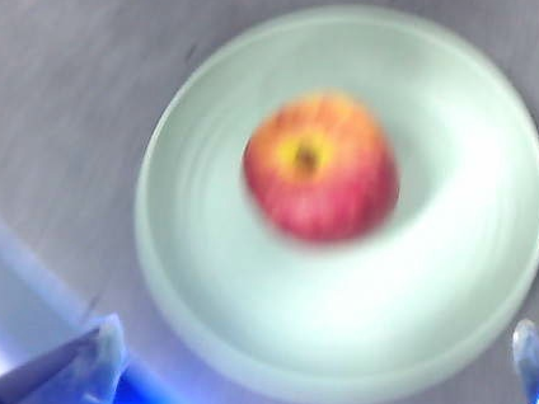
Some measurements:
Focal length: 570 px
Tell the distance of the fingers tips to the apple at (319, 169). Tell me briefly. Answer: The apple at (319, 169) sits 4.6 inches from the gripper's fingertips.
